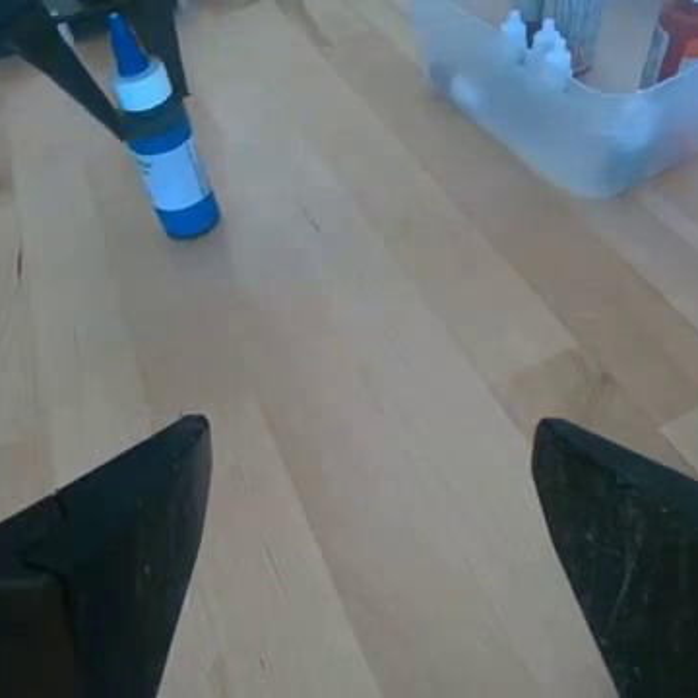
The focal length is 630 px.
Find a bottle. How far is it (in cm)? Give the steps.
Position in the image: (152, 105)
Endpoints: (130, 133), (185, 114)
Size in the image = sqrt((185 - 130)^2 + (133 - 114)^2) = 58 px
Physical size ≈ 2.9 cm
Distance = focal length * physical size / size in the image = 630 * 2.9 / 58 = 31.5 cm
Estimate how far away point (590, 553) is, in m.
0.088
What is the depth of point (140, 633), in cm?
7.3
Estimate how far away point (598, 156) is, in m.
0.310
